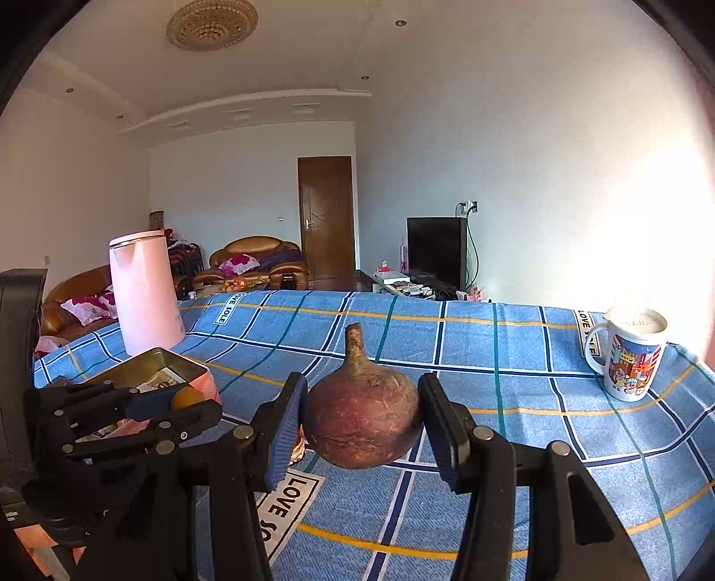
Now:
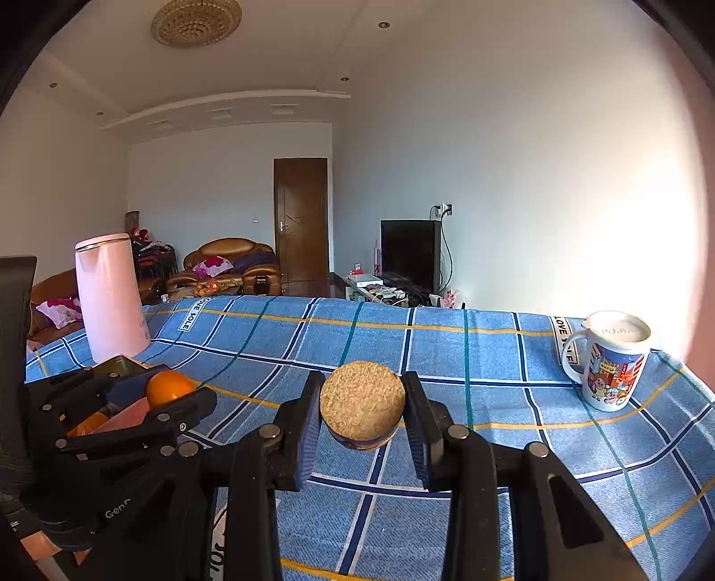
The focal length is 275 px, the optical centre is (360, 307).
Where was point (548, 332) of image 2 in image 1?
[571, 325]
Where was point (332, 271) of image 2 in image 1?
[358, 268]
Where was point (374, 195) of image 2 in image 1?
[399, 192]
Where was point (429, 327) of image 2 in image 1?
[460, 320]
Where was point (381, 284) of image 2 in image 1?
[408, 281]
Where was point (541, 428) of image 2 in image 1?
[565, 414]
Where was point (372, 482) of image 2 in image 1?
[411, 459]
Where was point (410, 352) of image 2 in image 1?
[443, 344]
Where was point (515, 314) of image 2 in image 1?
[541, 307]
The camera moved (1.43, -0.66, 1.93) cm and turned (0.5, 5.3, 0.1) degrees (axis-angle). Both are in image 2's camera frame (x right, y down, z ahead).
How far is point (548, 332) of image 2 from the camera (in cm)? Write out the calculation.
Match in image 1: (571, 325)
Lens distortion: too large to triangulate
Depth by eye: about 32.3 cm
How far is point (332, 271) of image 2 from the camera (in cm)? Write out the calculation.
Match in image 1: (358, 268)
Lens distortion: small
Corrected for the turn = (358, 268) rotated by (-0.5, -5.3, -0.1) degrees = (332, 270)
Shift in y = 270 - 271 = -1 px, too small to triangulate
Depth by eye: about 470.9 cm
